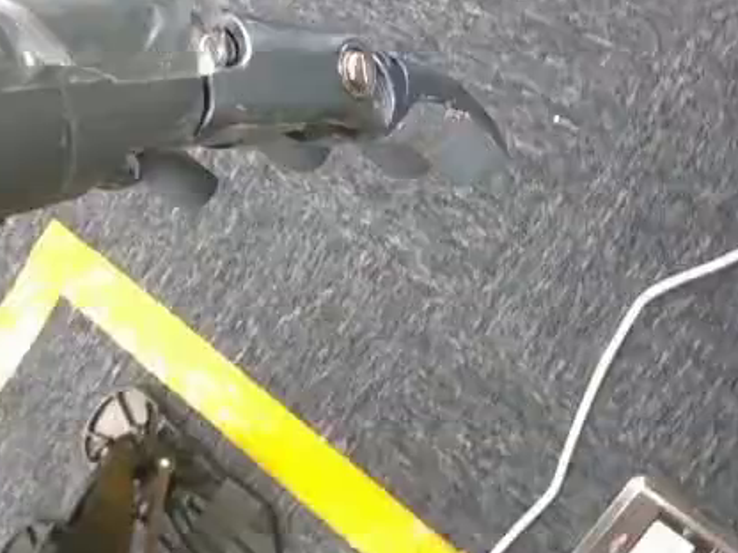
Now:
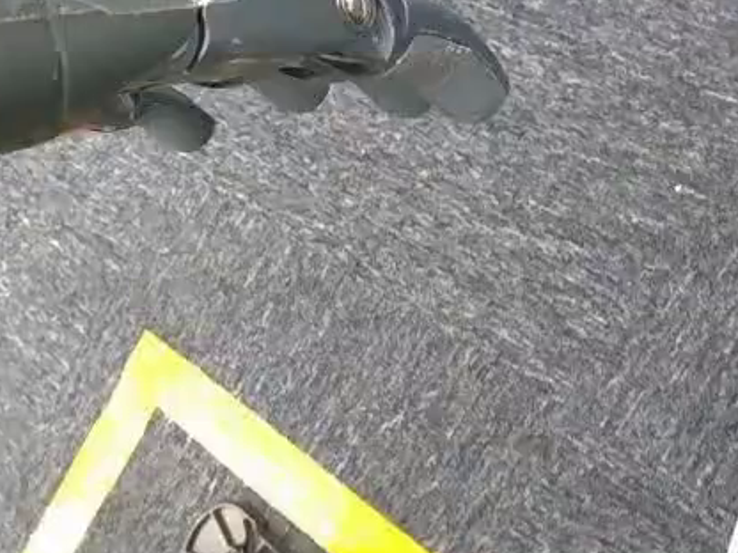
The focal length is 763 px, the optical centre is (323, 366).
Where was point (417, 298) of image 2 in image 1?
[319, 203]
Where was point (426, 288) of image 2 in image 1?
[328, 194]
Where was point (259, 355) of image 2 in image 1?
[167, 248]
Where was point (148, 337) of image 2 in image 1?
[54, 226]
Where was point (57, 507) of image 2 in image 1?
out of view
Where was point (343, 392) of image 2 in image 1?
[245, 287]
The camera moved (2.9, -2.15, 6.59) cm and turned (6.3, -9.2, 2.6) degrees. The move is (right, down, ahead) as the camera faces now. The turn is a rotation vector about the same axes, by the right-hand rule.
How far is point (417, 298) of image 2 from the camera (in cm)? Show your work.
Match in image 1: (319, 203)
Lens distortion: small
Without the rotation = (319, 203) rotated by (-6.3, 9.2, -2.6) degrees = (436, 285)
Disparity in x = 436 − 417 = 19 px
Pixels from centre = 436 − 323 = 113 px
Depth = (focal length × move right − pixels from centre × move ahead) / disparity = (763 × 2.9 − 113 × 6.59) / 19 = (2212.7 − 744.67) / 19 = 1468.03 / 19 = 77.3 cm
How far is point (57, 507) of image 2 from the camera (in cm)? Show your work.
Match in image 1: out of view, so can't triangulate
Estimated depth ≈ 93.7 cm
